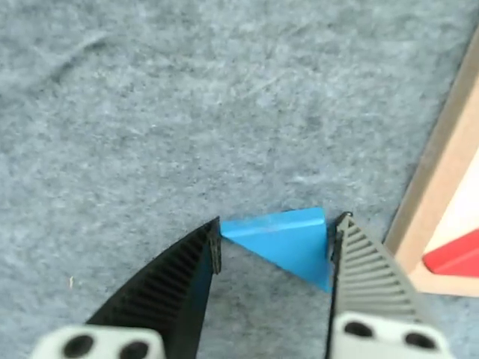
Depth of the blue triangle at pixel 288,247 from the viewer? 11.5 cm
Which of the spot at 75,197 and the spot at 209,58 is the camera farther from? The spot at 75,197
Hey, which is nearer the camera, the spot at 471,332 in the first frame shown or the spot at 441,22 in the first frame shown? The spot at 441,22 in the first frame shown
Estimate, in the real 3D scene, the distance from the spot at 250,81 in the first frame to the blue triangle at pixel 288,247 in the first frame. 5.7 cm
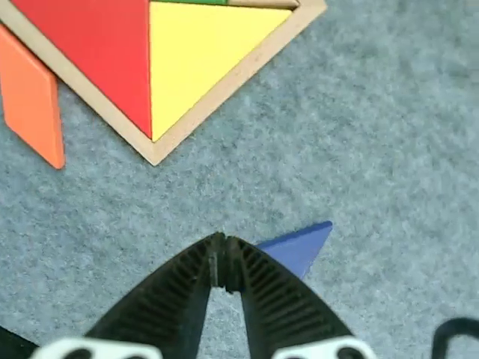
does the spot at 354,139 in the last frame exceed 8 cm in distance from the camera Yep
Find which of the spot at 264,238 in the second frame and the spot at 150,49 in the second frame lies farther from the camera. The spot at 264,238 in the second frame
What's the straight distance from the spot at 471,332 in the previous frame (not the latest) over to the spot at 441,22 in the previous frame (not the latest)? 13.2 cm
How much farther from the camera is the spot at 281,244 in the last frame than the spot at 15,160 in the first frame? 9.7 cm
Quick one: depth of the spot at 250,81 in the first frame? 9.5 cm
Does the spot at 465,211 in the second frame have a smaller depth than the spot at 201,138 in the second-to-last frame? Nope
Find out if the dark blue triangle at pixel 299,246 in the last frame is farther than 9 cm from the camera Yep
